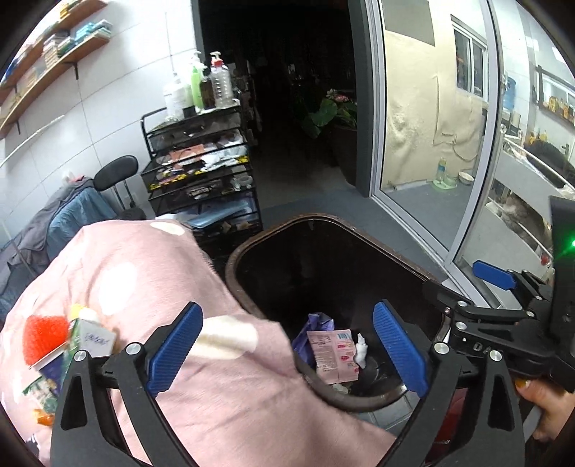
Relative to the camera, the spot at pixel (307, 126) sits at a depth of 190 centimeters.
The spot at pixel (225, 110) appears at a camera distance of 61 centimeters.
Ranking the spot at pixel (425, 137) and the spot at pixel (281, 175) by depth, the farther comes out as the spot at pixel (281, 175).
Between the spot at pixel (389, 140) and the spot at pixel (313, 137), the one that lies farther from the camera is the spot at pixel (313, 137).
